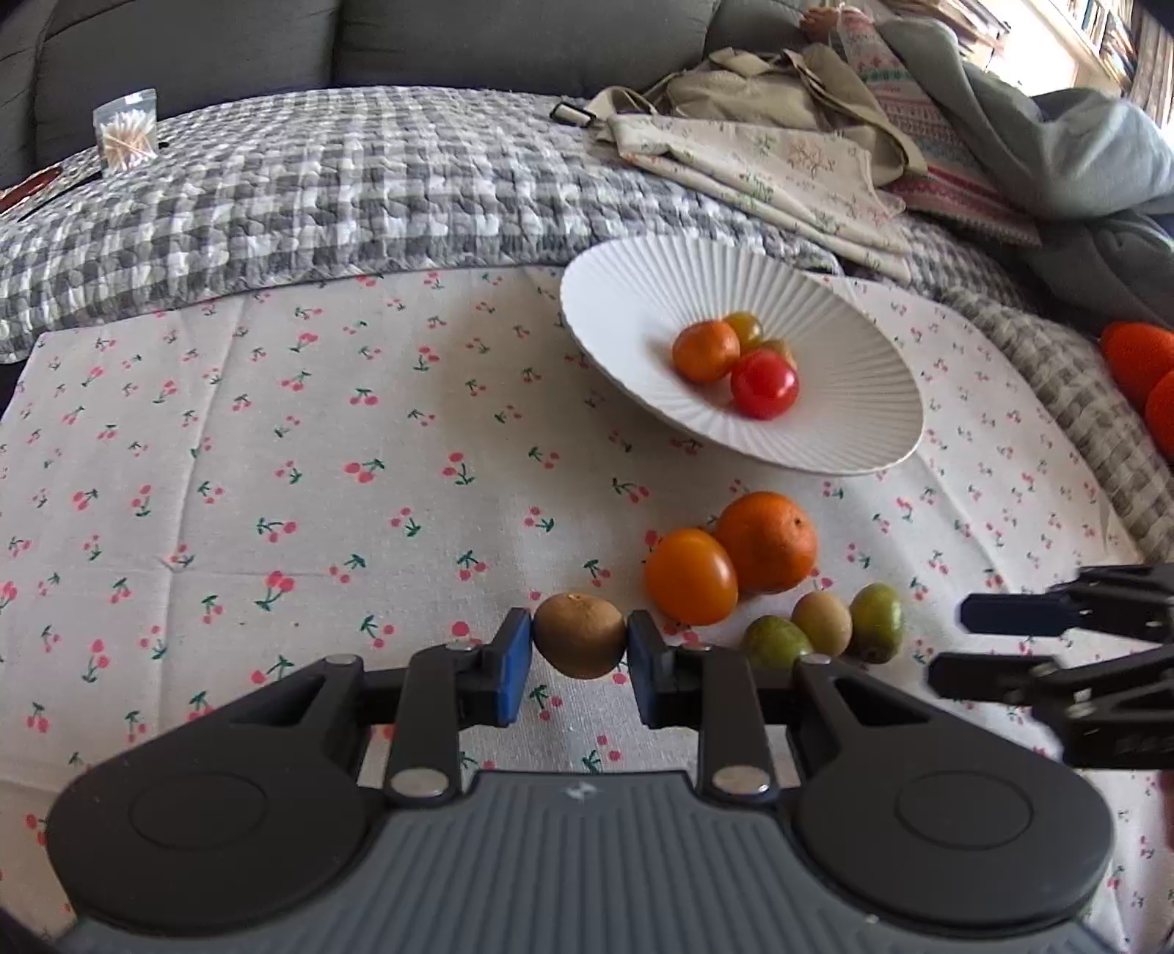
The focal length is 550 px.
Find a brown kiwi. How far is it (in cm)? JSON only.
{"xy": [580, 635], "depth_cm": 13.8}
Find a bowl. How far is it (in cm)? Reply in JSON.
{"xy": [866, 441], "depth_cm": 25.3}
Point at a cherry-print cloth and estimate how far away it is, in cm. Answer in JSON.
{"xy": [294, 456], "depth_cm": 22.6}
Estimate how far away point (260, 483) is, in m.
0.213
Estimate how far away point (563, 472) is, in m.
0.241
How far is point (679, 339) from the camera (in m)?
0.283
